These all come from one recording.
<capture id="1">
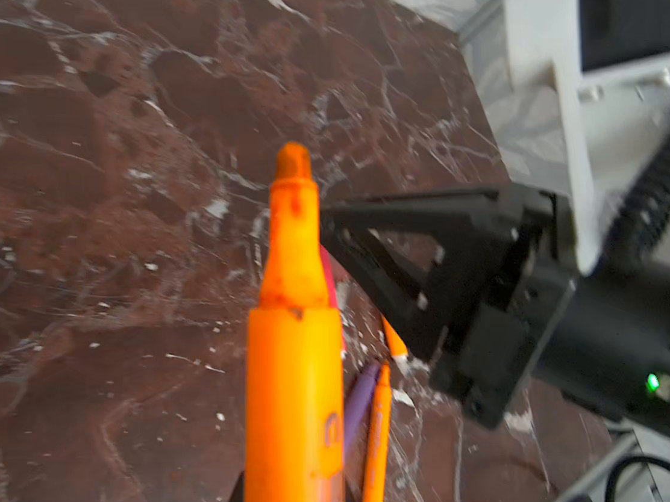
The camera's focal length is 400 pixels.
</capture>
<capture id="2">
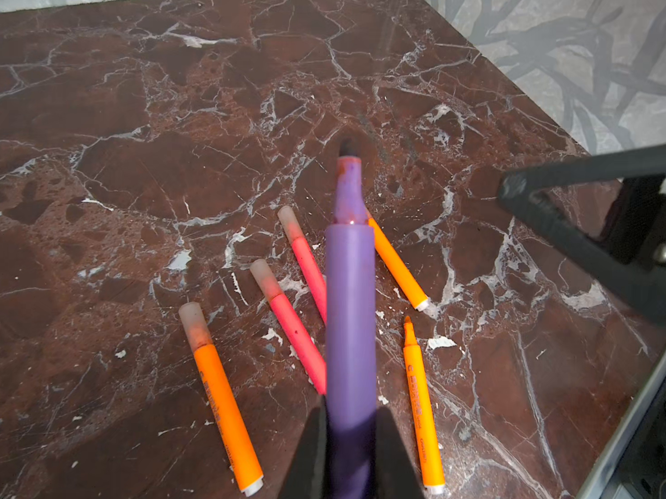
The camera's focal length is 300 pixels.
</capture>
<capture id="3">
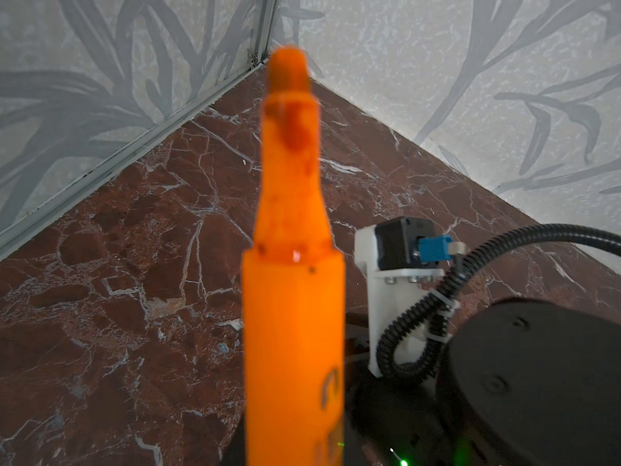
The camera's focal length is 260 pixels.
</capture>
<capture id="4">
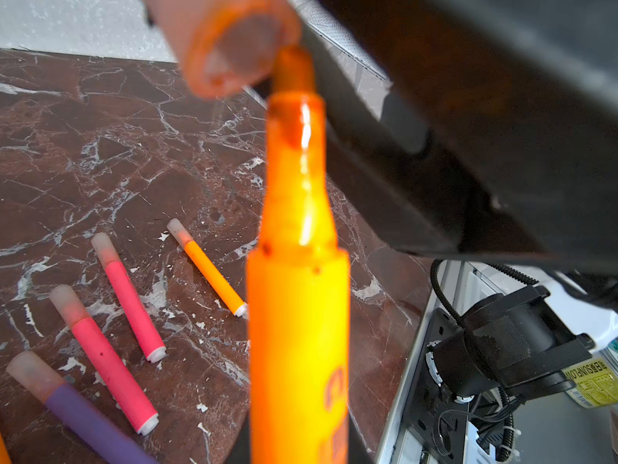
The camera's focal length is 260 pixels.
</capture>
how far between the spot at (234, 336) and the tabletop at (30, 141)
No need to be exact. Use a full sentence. The estimated distance from the tabletop at (30, 141) to the spot at (234, 336) is 33 cm.
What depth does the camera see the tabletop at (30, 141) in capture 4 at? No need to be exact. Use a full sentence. The distance between the lens and the tabletop at (30, 141) in capture 4 is 30 cm.
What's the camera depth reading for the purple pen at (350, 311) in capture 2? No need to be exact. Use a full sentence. The distance from the camera to the purple pen at (350, 311) in capture 2 is 9 cm.
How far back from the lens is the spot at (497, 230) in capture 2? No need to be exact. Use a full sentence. The range from the camera to the spot at (497, 230) in capture 2 is 35 cm.
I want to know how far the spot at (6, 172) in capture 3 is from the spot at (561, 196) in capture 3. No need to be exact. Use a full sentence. From the spot at (6, 172) in capture 3 to the spot at (561, 196) in capture 3 it is 88 cm.
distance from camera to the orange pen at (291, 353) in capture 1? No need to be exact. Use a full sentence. Seen from the camera, the orange pen at (291, 353) in capture 1 lies at a depth of 6 cm.
